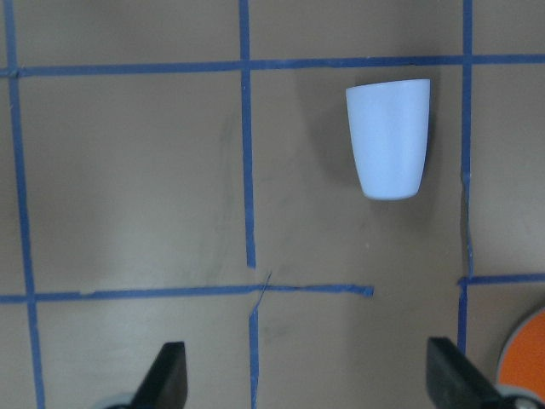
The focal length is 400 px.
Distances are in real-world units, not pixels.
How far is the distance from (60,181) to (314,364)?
13.62 inches

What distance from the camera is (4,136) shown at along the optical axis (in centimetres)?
41.5

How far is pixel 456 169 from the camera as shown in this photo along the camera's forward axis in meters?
0.435

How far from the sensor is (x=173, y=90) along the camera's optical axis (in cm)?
41.5

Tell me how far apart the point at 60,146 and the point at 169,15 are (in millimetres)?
179

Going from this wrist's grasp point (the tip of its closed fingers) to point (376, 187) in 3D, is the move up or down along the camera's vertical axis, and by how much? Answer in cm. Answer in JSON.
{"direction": "up", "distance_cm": 7.6}

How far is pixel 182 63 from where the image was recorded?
0.412 metres

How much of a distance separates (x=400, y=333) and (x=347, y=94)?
274 millimetres

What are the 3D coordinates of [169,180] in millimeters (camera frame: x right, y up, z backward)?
(-112, 28, -425)

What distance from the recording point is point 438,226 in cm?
44.1

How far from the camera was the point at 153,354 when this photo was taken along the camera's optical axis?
1.462ft

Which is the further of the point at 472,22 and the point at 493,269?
the point at 493,269

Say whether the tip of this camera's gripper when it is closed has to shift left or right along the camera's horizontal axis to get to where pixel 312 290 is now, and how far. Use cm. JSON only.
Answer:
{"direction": "right", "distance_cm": 3.1}

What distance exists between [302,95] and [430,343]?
32.5cm

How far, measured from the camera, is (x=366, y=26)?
41.5cm

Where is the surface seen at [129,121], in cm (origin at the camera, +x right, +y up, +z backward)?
(-15.2, 8.9, -41.7)

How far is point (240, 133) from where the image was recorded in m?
0.422

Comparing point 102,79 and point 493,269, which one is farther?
point 493,269

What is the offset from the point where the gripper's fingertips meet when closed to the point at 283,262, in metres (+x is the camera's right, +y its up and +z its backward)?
(-0.002, -0.005, -0.278)

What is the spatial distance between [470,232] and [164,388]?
412mm

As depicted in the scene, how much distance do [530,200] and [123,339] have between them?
0.480 m

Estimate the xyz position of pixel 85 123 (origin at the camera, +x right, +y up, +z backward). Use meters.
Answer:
(-0.198, 0.086, -0.416)

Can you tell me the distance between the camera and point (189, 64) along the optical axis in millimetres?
413

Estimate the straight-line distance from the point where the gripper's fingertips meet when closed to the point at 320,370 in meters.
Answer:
0.324

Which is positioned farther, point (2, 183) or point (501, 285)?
point (501, 285)
